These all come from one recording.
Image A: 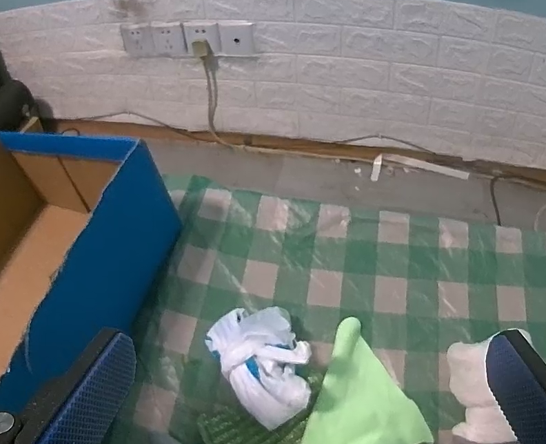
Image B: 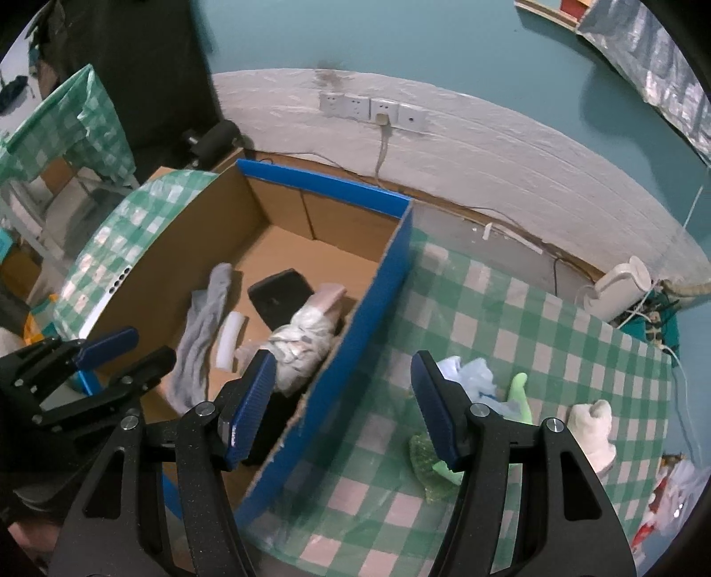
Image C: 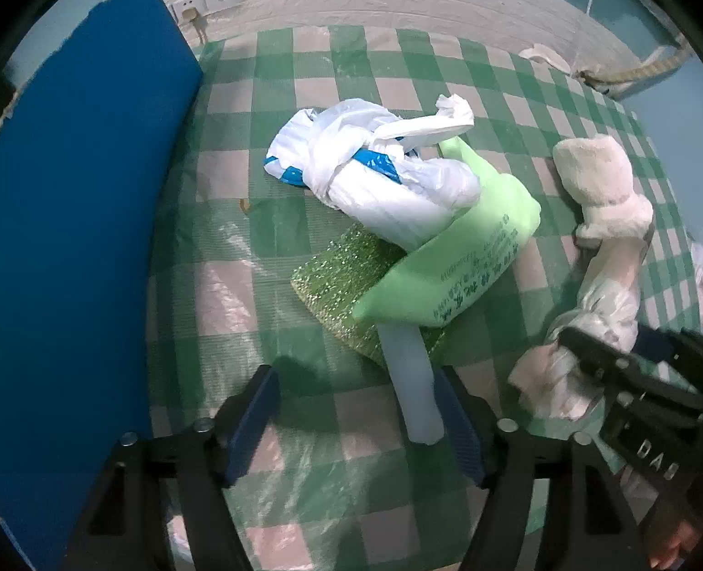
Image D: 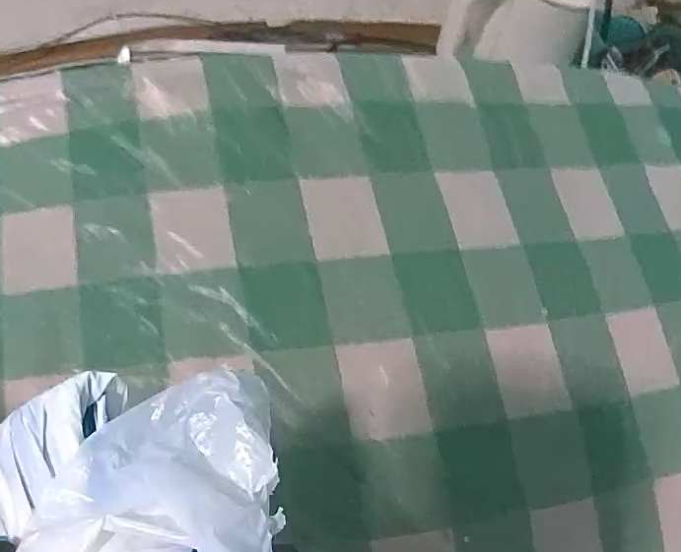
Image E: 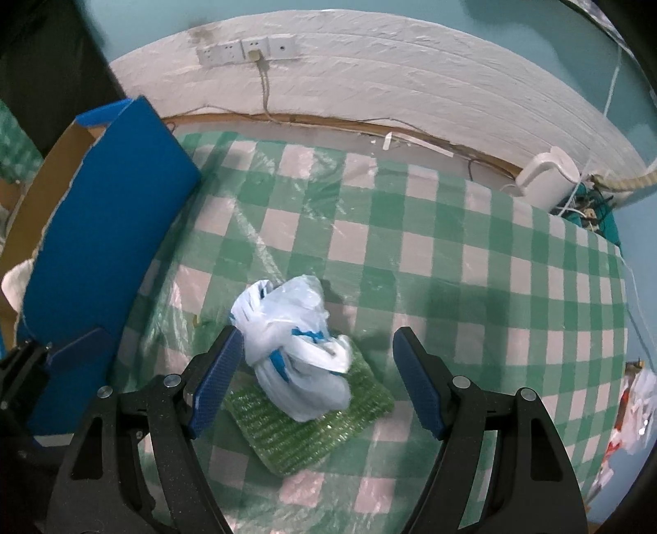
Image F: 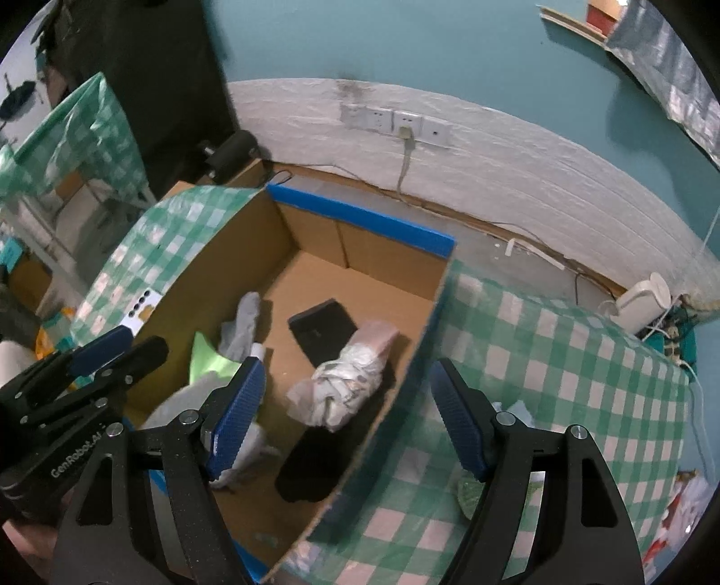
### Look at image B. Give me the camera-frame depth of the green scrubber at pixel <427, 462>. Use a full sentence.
Seen from the camera, the green scrubber at pixel <427, 462> lies at a depth of 8.6 inches.

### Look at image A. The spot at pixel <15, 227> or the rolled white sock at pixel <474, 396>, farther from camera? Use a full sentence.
Between the spot at pixel <15, 227> and the rolled white sock at pixel <474, 396>, the more distant from the lens is the spot at pixel <15, 227>.

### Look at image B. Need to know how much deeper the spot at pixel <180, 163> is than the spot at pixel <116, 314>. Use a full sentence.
The difference in camera distance, the spot at pixel <180, 163> minus the spot at pixel <116, 314>, is 26.0 inches.

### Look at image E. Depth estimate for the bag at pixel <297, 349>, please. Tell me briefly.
The bag at pixel <297, 349> sits 5.4 inches from the camera.

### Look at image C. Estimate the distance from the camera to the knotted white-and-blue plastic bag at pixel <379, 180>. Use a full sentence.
The distance from the camera to the knotted white-and-blue plastic bag at pixel <379, 180> is 4.2 inches.

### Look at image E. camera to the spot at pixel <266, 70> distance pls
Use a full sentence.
Seen from the camera, the spot at pixel <266, 70> lies at a depth of 23.3 inches.

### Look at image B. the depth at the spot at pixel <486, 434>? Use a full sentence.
From the lens, the spot at pixel <486, 434> is about 2.4 inches away.

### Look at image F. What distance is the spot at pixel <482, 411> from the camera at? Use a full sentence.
The spot at pixel <482, 411> appears at a camera distance of 3.0 inches.

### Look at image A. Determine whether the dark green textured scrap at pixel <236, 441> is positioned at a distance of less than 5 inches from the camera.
No

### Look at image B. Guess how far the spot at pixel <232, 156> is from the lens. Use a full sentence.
The spot at pixel <232, 156> is at a depth of 36.3 inches.

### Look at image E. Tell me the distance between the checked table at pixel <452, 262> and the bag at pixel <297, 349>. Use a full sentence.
The distance of the checked table at pixel <452, 262> from the bag at pixel <297, 349> is about 6.0 inches.

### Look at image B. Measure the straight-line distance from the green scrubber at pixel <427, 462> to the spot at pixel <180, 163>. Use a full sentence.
The segment joining the green scrubber at pixel <427, 462> and the spot at pixel <180, 163> has a length of 46.8 inches.

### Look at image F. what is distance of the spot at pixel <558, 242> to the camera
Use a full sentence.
From the lens, the spot at pixel <558, 242> is about 27.9 inches away.

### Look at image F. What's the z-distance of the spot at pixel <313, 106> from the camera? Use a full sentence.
The distance from the camera to the spot at pixel <313, 106> is 29.8 inches.

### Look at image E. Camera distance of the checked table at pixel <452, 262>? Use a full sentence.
From the lens, the checked table at pixel <452, 262> is about 7.9 inches away.

